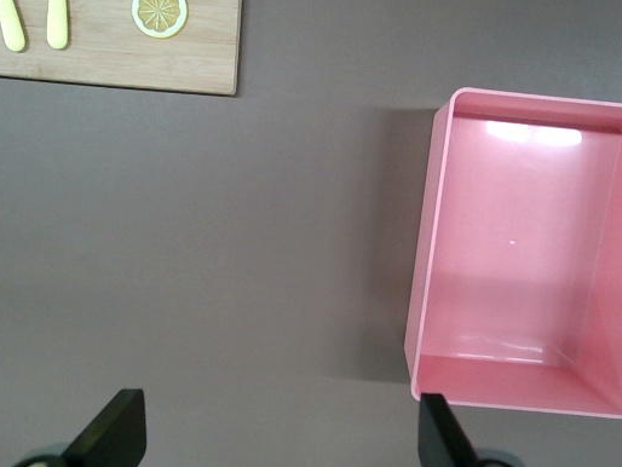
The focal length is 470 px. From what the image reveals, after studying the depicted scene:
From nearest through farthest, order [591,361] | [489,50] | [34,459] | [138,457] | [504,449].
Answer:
[34,459]
[138,457]
[489,50]
[591,361]
[504,449]

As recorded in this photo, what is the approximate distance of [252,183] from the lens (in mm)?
551

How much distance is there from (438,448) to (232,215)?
1.505ft

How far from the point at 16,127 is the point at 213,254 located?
0.893 feet

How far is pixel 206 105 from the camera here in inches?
21.17

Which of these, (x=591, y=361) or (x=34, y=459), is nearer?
(x=34, y=459)

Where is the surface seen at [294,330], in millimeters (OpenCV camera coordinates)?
(-20, 120, 580)

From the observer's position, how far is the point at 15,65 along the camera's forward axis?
525mm

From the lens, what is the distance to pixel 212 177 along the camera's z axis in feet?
1.808

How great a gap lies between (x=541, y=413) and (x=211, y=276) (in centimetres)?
45.2

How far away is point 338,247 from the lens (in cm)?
56.2

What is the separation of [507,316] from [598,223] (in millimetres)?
154

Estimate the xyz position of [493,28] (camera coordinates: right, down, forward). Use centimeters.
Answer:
(20.4, -23.0, 51.8)

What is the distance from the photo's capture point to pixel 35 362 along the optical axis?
1.947 feet

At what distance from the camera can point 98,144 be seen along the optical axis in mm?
547

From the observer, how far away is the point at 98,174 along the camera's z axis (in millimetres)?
553

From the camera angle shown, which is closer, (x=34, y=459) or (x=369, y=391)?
(x=34, y=459)

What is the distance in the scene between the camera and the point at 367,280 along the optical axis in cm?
56.8

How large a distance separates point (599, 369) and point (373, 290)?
0.279 metres

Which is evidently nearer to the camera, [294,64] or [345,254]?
[294,64]

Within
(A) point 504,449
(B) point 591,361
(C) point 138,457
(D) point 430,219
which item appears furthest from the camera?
(A) point 504,449

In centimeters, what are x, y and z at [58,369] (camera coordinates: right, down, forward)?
(-32.0, 17.3, 59.4)

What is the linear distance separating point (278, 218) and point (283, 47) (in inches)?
7.64
